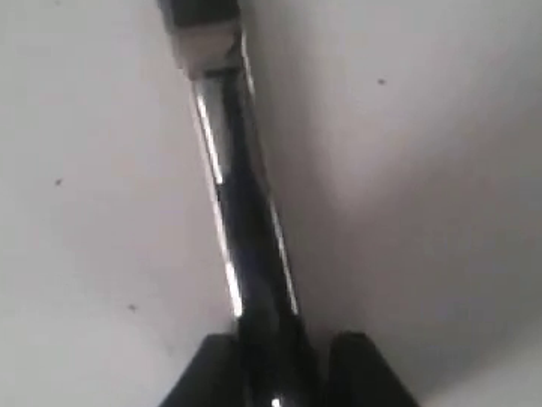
Q: I'm checking: the spot at x=174, y=212 further than 22 centimeters from the camera? (Y/N)
A: N
Q: What's the camera's distance to the spot at x=355, y=27? Measure in cm. Round it.
A: 11
Q: Checking: how far is the spot at x=305, y=47 from my camera right now? Measure in cm. Round it.
A: 11
Q: Estimate depth: the spot at x=437, y=80. Measure in cm. Round it.
A: 11
Q: The spot at x=328, y=5: more than 5 centimeters from the lens or not? (Y/N)
A: Y
Q: What is the Euclidean distance between the spot at x=174, y=212 and the spot at x=305, y=47? Measure in cm. Round it.
A: 3
Q: The spot at x=167, y=232 is how far from the camera? Measure in cm. Round it.
A: 12
Q: Say the depth of the spot at x=487, y=359. Measure in cm. Round it.
A: 12
